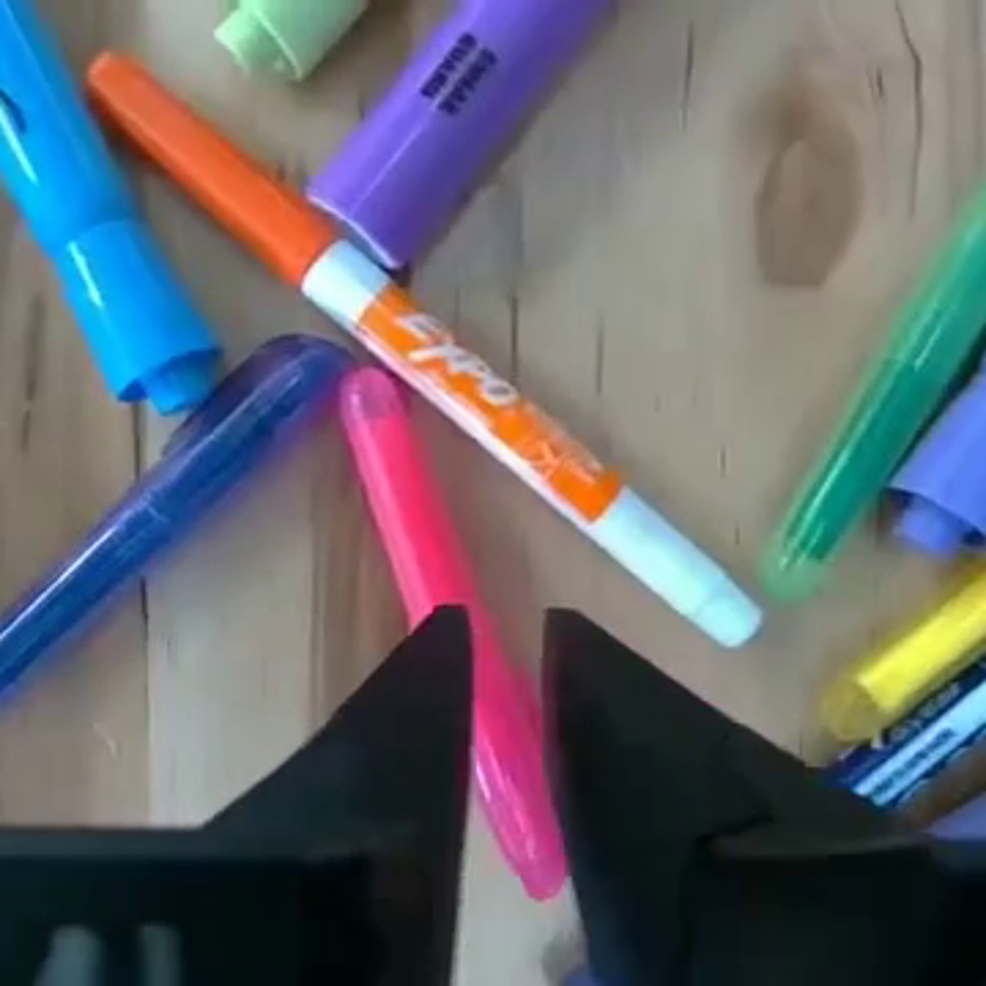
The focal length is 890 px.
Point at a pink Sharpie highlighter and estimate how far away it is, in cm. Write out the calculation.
Position in the image: (417, 532)
Edges: (360, 371), (560, 884)
Apparent size = √((560 − 360)² + (884 − 371)²) = 551 px
Physical size ≈ 8.8 cm
Distance = focal length × physical size / apparent size = 890 × 8.8 / 551 = 14.2 cm
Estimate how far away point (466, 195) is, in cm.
14.4
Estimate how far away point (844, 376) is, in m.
0.14
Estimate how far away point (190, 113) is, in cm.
13.9
